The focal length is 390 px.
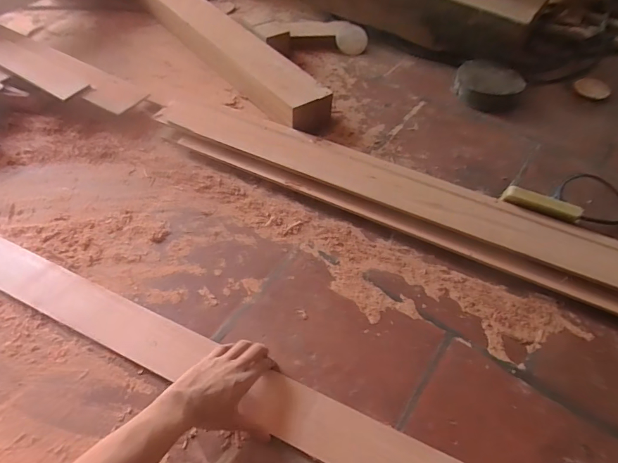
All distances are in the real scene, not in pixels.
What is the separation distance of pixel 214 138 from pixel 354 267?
414mm

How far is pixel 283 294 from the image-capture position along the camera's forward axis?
695 mm

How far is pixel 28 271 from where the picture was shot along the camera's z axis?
68.8 centimetres

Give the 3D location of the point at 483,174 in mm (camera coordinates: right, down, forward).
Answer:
(389, -128, 872)

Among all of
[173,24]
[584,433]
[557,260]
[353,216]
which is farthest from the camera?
[173,24]

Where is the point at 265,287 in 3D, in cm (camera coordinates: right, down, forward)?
(-7.8, 10.1, 70.5)

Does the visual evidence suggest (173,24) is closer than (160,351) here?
No

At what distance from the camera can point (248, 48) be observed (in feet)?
3.425

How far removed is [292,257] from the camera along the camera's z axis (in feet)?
2.441

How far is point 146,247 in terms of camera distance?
751mm

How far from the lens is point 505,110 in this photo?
100.5cm

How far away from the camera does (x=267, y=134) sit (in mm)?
889

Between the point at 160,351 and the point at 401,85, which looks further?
the point at 401,85

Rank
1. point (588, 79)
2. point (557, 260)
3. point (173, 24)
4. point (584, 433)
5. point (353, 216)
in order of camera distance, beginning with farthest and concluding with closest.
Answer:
point (173, 24) > point (588, 79) > point (353, 216) > point (557, 260) > point (584, 433)

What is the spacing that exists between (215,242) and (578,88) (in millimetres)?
993

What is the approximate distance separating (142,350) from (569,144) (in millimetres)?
1002

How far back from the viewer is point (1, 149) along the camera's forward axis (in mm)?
884

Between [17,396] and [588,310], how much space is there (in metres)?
0.919

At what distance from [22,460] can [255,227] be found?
1.623ft

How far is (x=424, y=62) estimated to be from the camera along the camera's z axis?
44.46 inches

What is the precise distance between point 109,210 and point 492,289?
75.7 centimetres

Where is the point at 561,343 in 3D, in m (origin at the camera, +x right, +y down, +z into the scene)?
(0.435, 0.192, 0.676)

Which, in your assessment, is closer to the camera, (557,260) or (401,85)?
(557,260)
